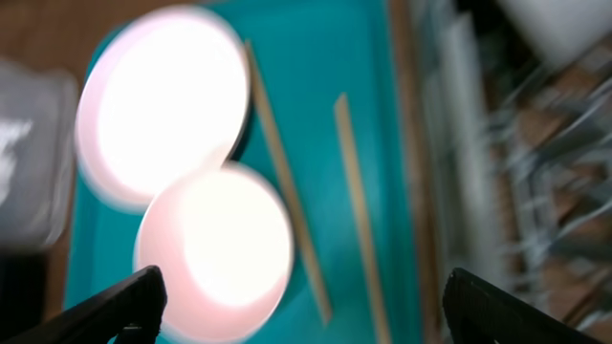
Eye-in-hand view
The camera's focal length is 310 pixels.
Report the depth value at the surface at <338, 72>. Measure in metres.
approx. 0.255 m
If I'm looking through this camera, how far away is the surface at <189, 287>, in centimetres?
approx. 23.8 cm
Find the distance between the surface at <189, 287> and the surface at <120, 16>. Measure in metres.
approx. 0.302 m
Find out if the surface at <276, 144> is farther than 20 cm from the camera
yes
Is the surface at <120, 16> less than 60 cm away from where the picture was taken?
yes
